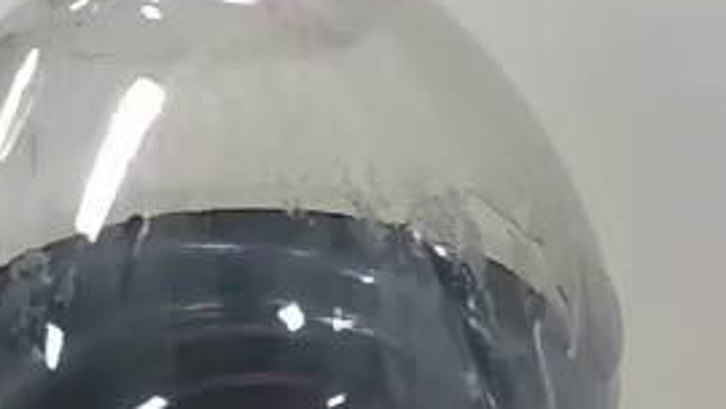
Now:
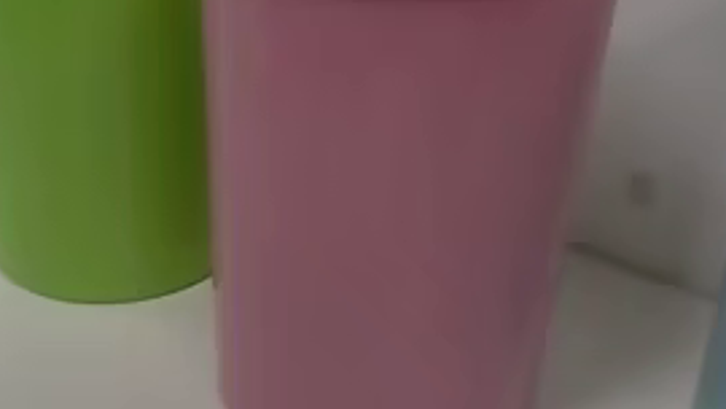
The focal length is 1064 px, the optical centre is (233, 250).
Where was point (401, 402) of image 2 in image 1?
out of view
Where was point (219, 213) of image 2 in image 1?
out of view
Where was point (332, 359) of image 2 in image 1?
out of view
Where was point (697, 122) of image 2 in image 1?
out of view
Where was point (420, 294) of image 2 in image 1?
out of view
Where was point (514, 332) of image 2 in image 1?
out of view
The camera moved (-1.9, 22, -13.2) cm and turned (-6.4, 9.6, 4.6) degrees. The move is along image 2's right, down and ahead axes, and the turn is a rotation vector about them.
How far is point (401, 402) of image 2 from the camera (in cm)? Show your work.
Same point in image 1: out of view, so can't triangulate
Estimated depth ≈ 42.1 cm
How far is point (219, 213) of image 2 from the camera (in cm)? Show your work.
Same point in image 1: out of view, so can't triangulate
Estimated depth ≈ 43.7 cm
